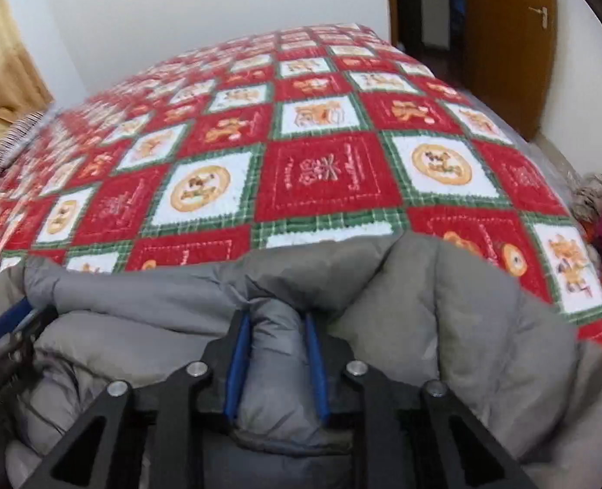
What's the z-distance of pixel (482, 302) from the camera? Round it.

Around 3 inches.

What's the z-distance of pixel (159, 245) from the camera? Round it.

Around 6 inches.

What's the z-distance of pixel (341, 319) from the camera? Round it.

Around 4 inches.

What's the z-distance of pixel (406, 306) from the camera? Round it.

Around 4 inches.

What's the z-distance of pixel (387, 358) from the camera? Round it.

Around 3 inches.

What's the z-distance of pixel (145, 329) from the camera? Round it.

Around 4 inches.

